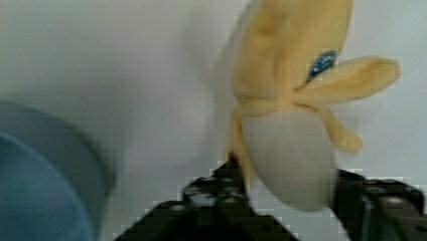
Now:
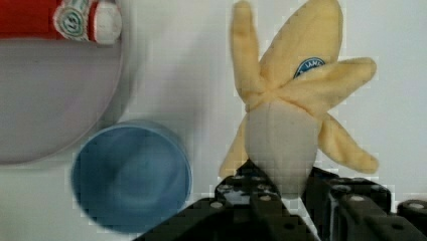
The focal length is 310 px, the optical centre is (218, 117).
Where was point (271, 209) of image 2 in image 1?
on the gripper
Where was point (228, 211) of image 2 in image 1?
on the gripper
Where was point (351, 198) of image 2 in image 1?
on the gripper
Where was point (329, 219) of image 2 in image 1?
on the gripper
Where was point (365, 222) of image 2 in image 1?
on the gripper
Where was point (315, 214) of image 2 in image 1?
on the gripper
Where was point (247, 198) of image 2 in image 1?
on the gripper
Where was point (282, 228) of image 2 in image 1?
on the gripper
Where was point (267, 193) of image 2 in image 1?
on the gripper
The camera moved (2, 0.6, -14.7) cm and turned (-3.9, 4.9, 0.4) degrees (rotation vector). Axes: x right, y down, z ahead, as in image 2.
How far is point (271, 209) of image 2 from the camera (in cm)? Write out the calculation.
Same point in image 1: it moves with the camera, so can't triangulate
Depth ≈ 10.3 cm
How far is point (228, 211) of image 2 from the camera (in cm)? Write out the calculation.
Same point in image 1: it moves with the camera, so can't triangulate
Depth ≈ 10.7 cm
